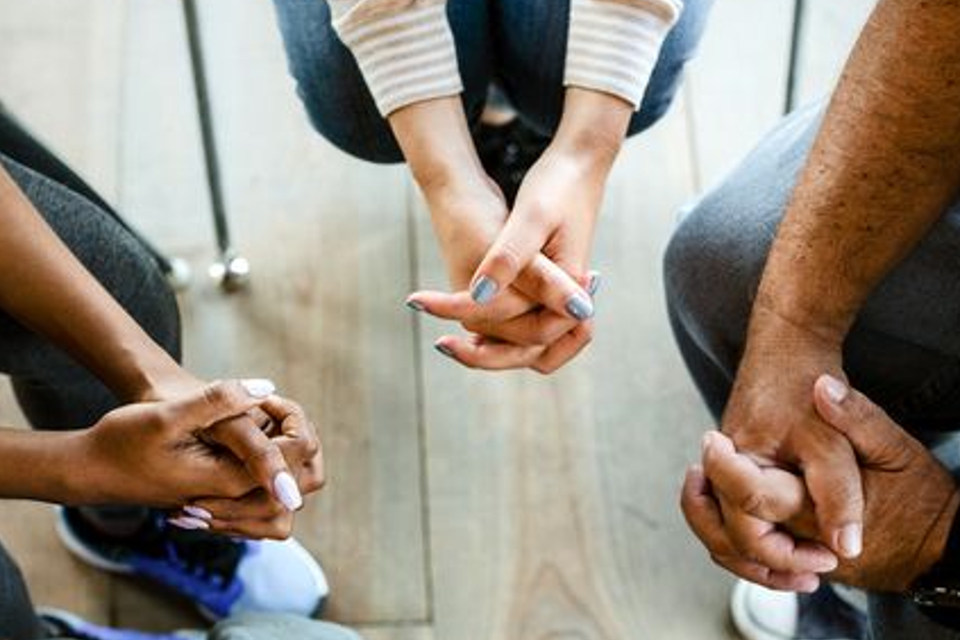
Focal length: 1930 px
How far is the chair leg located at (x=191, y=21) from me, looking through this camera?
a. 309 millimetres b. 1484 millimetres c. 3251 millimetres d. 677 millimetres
b.
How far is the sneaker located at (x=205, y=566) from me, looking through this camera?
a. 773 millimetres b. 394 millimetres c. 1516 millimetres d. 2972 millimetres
c.
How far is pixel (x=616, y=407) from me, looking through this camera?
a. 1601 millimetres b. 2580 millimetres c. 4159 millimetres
a.
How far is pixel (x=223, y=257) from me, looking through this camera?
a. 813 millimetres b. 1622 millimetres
b.
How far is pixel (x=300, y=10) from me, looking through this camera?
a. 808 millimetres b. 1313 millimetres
b.
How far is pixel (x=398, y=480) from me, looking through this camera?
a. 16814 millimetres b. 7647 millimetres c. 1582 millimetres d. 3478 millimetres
c.
